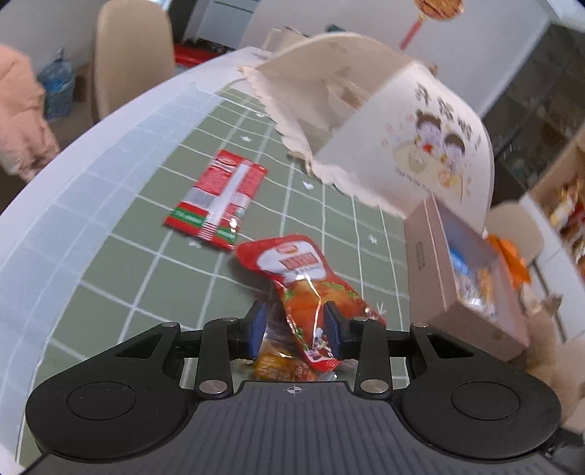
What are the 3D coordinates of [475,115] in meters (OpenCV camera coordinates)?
(0.373, -0.257, 0.425)

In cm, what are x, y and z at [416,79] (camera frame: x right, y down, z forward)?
(21.0, -27.6, 37.1)

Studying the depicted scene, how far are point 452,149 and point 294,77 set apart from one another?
0.412 m

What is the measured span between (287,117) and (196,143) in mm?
208

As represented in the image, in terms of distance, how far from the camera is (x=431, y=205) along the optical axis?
35.0 centimetres

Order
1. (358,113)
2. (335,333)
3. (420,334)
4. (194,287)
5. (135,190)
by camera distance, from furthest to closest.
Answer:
(358,113) > (135,190) > (194,287) > (335,333) > (420,334)

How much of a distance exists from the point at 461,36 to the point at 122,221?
7.195 ft

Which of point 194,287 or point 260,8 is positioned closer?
point 194,287

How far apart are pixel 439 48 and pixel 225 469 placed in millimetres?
2161

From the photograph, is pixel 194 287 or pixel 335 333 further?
pixel 194 287

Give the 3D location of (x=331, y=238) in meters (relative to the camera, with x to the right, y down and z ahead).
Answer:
(0.042, -0.003, 0.304)

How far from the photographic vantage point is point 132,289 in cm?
17.1

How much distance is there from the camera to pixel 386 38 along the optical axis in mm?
1373

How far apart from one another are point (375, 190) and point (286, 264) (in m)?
0.242

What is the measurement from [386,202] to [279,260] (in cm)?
25.2

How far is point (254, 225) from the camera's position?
26.3 centimetres

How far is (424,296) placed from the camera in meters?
0.275

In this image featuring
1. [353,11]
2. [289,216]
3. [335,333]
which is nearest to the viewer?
[335,333]

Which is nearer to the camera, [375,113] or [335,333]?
[335,333]

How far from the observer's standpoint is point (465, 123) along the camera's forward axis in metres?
0.403

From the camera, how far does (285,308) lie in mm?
200

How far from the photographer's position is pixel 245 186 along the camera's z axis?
279mm

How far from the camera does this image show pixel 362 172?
397 millimetres
